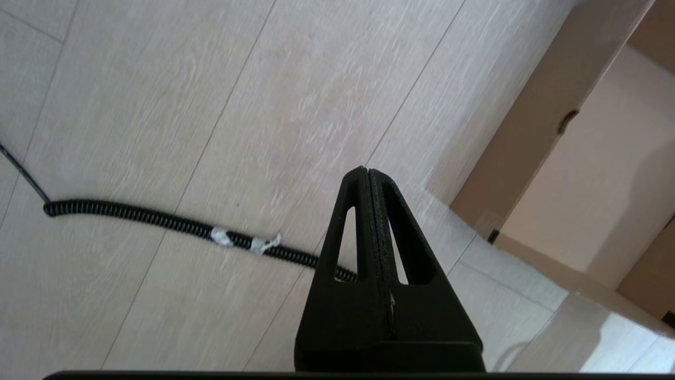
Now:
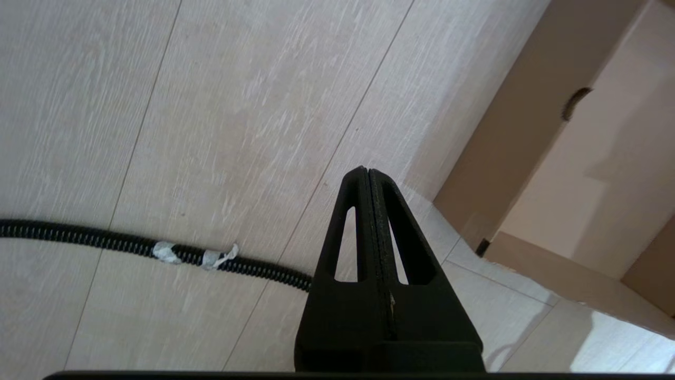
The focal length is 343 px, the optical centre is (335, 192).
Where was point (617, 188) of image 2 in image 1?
[609, 204]
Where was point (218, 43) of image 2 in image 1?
[284, 66]
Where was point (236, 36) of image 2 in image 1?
[299, 61]
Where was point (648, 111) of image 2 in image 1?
[632, 139]
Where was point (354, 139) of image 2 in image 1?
[386, 149]
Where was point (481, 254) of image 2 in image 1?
[492, 242]
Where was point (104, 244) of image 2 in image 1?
[171, 225]
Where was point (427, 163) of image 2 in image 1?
[446, 172]
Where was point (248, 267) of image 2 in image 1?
[288, 254]
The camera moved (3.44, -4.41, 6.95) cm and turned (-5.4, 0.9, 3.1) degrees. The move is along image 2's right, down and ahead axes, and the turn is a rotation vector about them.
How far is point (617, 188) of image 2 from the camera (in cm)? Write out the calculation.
In image 1: (609, 204)
Lens distortion: small
Without the rotation = (609, 204) rotated by (5.4, -0.9, -3.1) degrees = (601, 157)
Shift in y = 157 - 188 = -31 px
Pixels from centre = 157 - 192 = -35 px
Depth = (focal length × move down - pixels from centre × move ahead) / shift = (343 × (-4.41) - (-35) × 6.95) / (-31) = (-1512.63 - (-243.25)) / (-31) = -1269.38 / (-31) = 40.9 cm
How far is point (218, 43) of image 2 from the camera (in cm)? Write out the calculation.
In image 1: (284, 66)
Lens distortion: small
Without the rotation = (284, 66) rotated by (5.4, -0.9, -3.1) degrees = (268, 31)
Shift in x = 268 - 218 = 50 px
Pixels from centre = 268 - 335 = -67 px
Depth = (focal length × move right - pixels from centre × move ahead) / shift = (343 × 3.44 - (-67) × 6.95) / 50 = (1179.92 - (-465.65)) / 50 = 1645.57 / 50 = 32.9 cm
